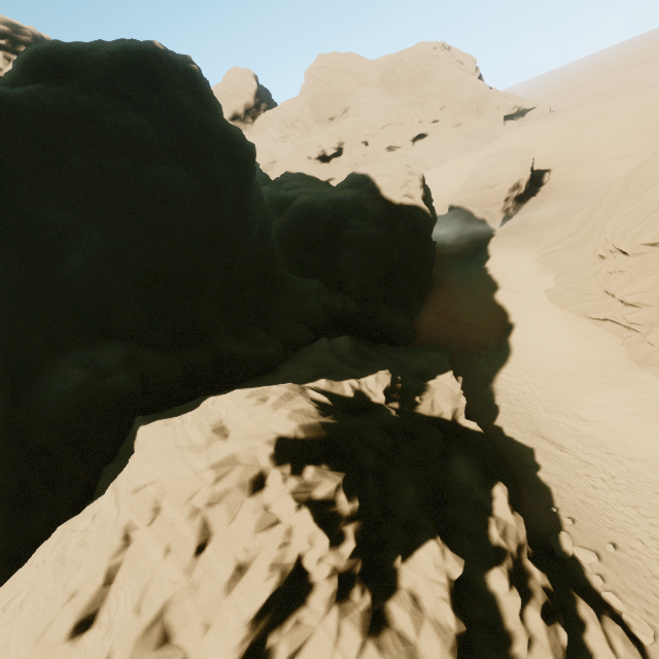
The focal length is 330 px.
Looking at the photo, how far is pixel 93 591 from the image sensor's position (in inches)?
281

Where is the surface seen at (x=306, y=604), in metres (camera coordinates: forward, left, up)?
(7.50, 0.53, -6.27)

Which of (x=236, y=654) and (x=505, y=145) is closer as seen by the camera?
(x=236, y=654)

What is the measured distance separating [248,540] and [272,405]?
413cm

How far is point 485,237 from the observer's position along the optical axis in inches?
1452

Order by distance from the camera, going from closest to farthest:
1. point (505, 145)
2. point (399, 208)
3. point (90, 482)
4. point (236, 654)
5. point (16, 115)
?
1. point (236, 654)
2. point (90, 482)
3. point (16, 115)
4. point (399, 208)
5. point (505, 145)

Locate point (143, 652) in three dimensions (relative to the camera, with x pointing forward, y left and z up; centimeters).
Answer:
(630, 355, -617)

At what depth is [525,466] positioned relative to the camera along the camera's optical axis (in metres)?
16.4

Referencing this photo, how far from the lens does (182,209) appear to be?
694 inches

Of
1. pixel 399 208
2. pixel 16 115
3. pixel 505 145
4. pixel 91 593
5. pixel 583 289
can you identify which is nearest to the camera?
pixel 91 593

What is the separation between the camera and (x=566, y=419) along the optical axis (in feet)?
59.4

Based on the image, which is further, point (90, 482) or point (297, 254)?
point (297, 254)

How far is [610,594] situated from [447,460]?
644cm

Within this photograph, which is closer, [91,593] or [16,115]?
[91,593]

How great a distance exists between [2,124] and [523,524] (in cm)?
3011

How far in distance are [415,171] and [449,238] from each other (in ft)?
39.9

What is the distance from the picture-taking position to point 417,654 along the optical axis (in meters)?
7.40

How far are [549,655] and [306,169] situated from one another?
234 ft

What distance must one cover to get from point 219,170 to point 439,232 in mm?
31407

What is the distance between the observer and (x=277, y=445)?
28.4 ft

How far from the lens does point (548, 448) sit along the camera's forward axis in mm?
17094

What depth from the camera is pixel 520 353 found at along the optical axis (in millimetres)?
22844

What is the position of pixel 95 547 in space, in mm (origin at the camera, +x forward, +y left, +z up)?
(8039, 5715, -5313)
